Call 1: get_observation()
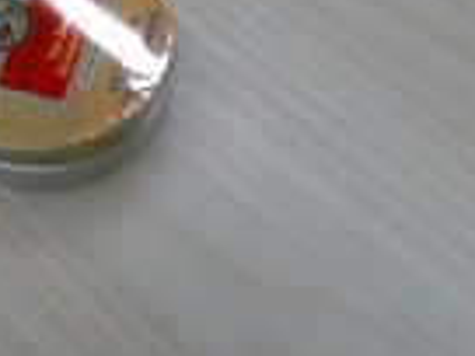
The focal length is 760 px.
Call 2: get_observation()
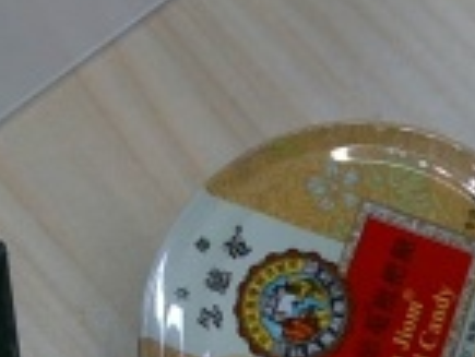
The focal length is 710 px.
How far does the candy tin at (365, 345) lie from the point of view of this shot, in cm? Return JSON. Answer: {"answer_cm": 10.6}
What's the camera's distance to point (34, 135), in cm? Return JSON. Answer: {"answer_cm": 14.7}
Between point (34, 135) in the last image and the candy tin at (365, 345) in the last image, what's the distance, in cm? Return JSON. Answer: {"answer_cm": 8.0}
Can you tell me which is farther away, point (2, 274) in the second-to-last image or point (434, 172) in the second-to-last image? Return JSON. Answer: {"answer": "point (434, 172) in the second-to-last image"}
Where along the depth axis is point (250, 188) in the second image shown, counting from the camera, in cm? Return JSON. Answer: {"answer_cm": 11.6}
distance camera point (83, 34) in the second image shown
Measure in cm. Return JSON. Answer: {"answer_cm": 15.4}
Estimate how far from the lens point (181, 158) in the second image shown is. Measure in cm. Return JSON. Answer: {"answer_cm": 14.3}
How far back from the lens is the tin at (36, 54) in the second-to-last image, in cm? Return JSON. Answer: {"answer_cm": 19.1}
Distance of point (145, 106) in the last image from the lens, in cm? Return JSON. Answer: {"answer_cm": 14.7}
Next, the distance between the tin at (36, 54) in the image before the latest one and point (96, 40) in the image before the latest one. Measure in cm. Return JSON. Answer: {"answer_cm": 1.6}
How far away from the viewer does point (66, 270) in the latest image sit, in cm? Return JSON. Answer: {"answer_cm": 13.8}
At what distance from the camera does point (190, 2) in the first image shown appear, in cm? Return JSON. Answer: {"answer_cm": 23.2}
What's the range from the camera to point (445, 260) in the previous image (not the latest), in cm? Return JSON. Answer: {"answer_cm": 20.6}
